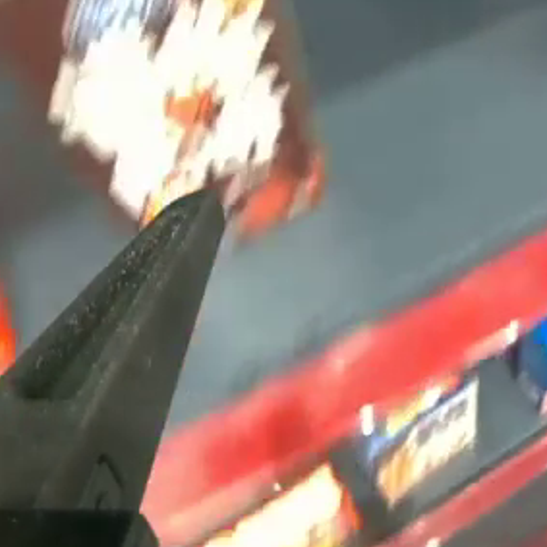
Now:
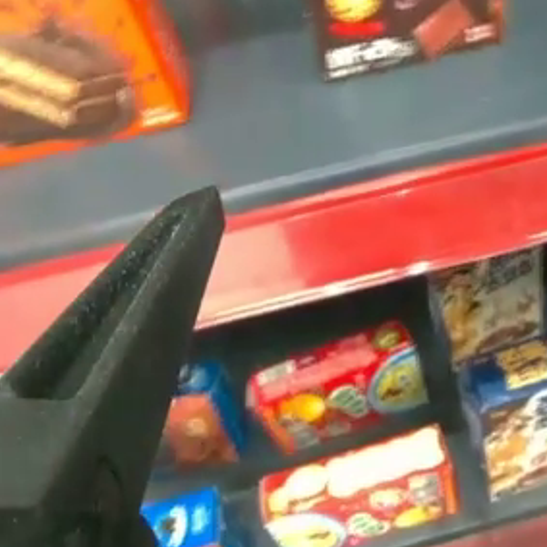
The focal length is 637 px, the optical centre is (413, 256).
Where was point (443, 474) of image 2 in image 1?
[343, 513]
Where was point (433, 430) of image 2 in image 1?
[325, 476]
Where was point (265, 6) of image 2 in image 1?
[58, 169]
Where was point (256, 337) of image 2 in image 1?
hidden
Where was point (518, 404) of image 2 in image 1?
[399, 444]
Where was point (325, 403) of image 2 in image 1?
hidden
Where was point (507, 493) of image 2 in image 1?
[401, 501]
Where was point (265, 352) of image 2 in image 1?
hidden
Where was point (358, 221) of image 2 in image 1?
[236, 446]
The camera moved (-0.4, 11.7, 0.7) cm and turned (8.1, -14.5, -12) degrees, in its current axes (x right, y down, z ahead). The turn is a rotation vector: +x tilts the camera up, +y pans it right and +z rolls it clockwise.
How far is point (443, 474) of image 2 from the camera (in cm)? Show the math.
In image 1: (343, 513)
Lens distortion: small
With the camera's turn undone = (343, 513) rotated by (-8.1, 14.5, 12) degrees = (440, 618)
Shift in y = 618 - 474 = 144 px
Pixels from centre = 618 - 256 = 362 px
Depth = (focal length * move down - pixels from centre * move ahead) / shift = (637 * 11.7 - 362 * 0.7) / 144 = (7452.9 - 253.4) / 144 = 7199.5 / 144 = 50.0 cm
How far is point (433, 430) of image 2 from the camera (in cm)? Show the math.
In image 1: (325, 476)
Lens distortion: small
With the camera's turn undone = (325, 476) rotated by (-8.1, 14.5, 12) degrees = (430, 571)
Shift in y = 571 - 430 = 141 px
Pixels from centre = 571 - 256 = 315 px
Depth = (focal length * move down - pixels from centre * move ahead) / shift = (637 * 11.7 - 315 * 0.7) / 141 = (7452.9 - 220.5) / 141 = 7232.4 / 141 = 51.3 cm
